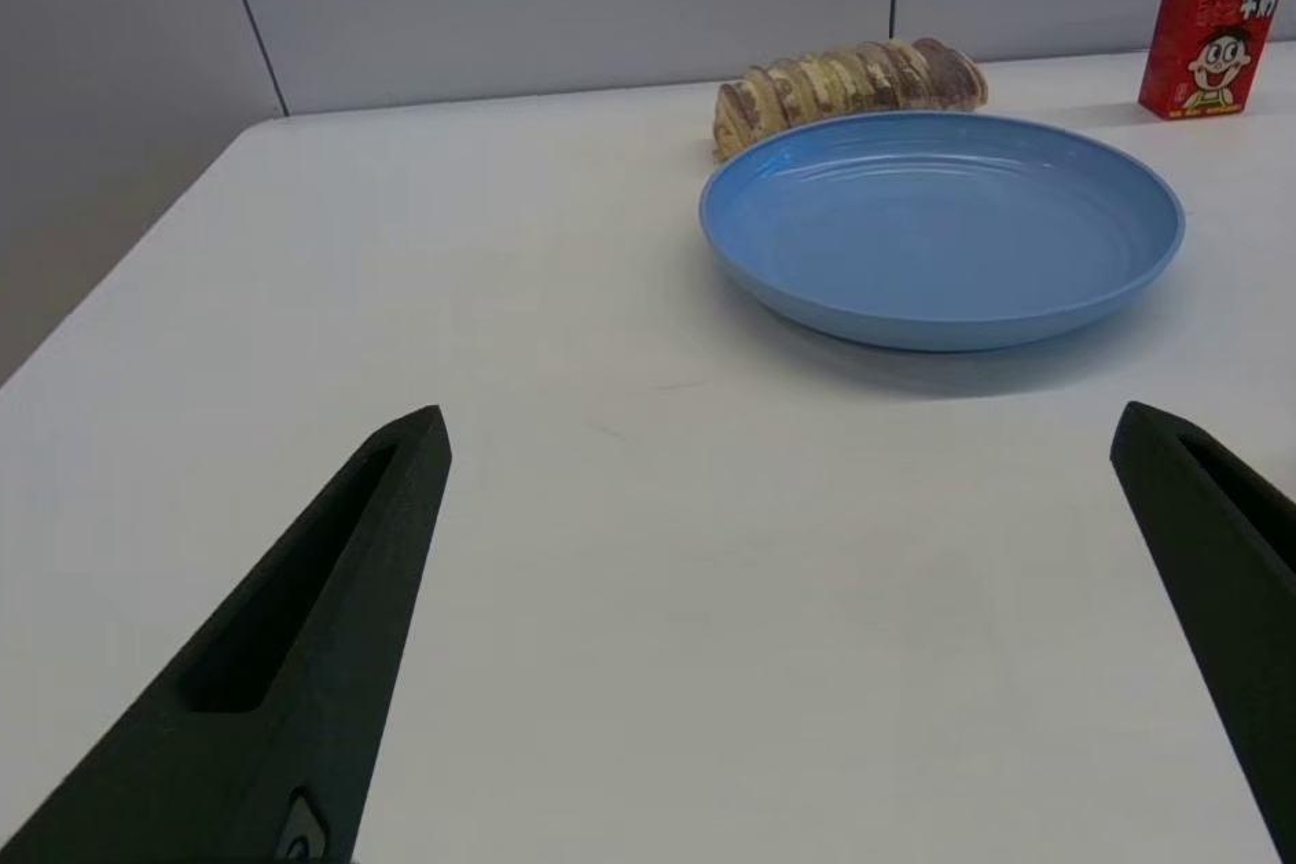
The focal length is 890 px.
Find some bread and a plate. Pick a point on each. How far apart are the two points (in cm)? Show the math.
Bread: at (848, 87), depth ≈ 46.2 cm
Plate: at (940, 228), depth ≈ 39.7 cm
Gap in the image plane ≈ 9.7 cm
Depth gap = 46.2 - 39.7 = 6.5 cm
Straight-line distance = sqrt(gap in the image plane^2 + depth gap^2) = sqrt(9.7^2 + 6.5^2) = 11.7 cm
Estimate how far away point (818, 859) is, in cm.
19.4
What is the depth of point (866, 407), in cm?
31.3
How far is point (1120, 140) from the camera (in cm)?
48.0
